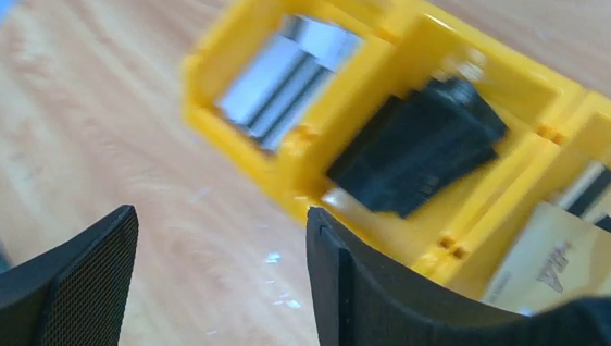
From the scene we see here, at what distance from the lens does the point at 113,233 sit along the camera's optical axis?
0.372 ft

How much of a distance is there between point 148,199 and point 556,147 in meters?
0.336

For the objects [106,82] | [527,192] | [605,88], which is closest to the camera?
[527,192]

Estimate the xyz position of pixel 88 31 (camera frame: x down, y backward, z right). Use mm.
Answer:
(-164, -505, -250)

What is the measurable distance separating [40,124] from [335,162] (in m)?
0.348

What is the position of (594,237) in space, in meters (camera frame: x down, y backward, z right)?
(0.042, -0.338, 0.188)

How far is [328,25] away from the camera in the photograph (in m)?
0.407

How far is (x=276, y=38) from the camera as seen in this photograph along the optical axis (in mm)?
417

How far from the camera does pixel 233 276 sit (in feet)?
1.335

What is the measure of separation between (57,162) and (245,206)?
230mm

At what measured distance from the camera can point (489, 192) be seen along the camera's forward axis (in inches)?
11.66

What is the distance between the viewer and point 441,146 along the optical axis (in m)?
0.366

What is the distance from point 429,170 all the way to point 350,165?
0.192 feet

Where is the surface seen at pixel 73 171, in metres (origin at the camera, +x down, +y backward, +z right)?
(-0.001, -0.472, -0.249)

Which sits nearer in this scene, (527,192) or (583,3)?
(527,192)

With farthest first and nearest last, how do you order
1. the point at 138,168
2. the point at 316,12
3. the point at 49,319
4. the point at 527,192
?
the point at 138,168 → the point at 316,12 → the point at 527,192 → the point at 49,319

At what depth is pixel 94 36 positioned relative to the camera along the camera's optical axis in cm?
50.1

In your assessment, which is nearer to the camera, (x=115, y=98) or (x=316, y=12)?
(x=316, y=12)

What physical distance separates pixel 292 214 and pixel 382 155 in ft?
0.273

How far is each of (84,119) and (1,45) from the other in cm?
18.6

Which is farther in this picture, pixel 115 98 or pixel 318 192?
pixel 115 98

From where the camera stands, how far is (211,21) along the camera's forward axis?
0.464 metres

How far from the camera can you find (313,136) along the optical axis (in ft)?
1.083
